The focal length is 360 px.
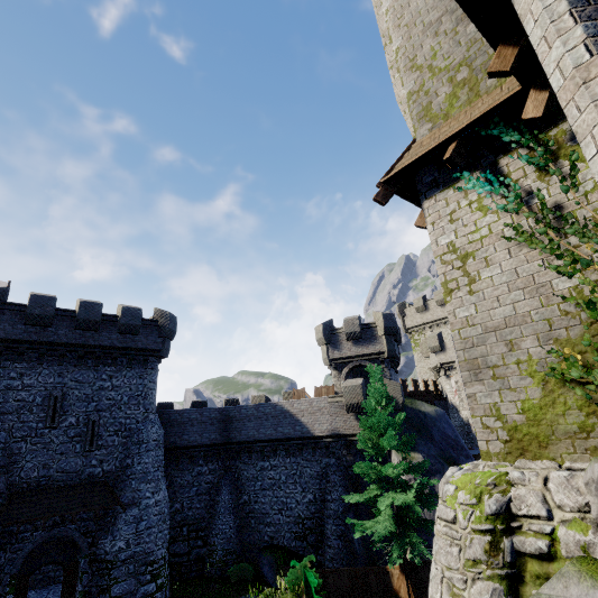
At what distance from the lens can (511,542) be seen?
496 centimetres

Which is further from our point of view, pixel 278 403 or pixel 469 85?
pixel 278 403

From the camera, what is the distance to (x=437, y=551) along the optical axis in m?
5.58

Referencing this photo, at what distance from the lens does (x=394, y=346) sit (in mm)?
29874

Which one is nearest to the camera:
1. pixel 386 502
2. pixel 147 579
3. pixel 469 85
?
pixel 469 85

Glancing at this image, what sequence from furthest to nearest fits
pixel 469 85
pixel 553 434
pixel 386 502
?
pixel 386 502, pixel 469 85, pixel 553 434

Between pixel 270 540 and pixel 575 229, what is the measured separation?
1061 inches

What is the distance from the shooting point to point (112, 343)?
23.5 metres

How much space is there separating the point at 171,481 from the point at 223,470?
12.3ft

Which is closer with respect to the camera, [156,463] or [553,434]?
[553,434]

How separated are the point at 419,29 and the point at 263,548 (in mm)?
29050

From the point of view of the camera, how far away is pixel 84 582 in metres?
19.5

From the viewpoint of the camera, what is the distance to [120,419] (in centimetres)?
2294

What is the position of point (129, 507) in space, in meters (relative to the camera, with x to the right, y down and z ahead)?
(-9.94, 12.17, 21.36)

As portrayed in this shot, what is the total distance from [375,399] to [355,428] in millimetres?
5315

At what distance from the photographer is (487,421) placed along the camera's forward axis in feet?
19.8

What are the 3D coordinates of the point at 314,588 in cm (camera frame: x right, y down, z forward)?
(63, 1182, 1521)

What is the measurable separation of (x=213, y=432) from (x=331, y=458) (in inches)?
355

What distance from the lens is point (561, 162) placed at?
572cm

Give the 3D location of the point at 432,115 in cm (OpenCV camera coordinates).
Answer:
(292, -404, 776)

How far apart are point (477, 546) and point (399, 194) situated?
259 inches

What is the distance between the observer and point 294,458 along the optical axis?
2608 centimetres

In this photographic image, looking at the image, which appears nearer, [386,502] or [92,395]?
[386,502]
